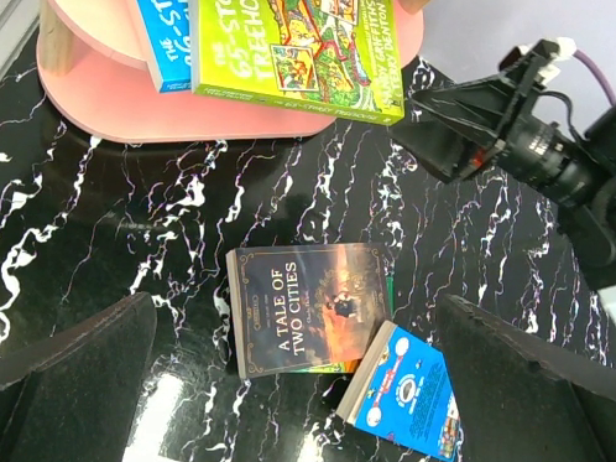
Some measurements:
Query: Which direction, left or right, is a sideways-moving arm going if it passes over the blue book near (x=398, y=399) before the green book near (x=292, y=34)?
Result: Left.
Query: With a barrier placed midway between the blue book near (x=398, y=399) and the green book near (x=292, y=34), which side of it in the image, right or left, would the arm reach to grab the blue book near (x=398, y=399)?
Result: Right.
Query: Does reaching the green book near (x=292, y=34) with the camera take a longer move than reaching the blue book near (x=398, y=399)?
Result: No.
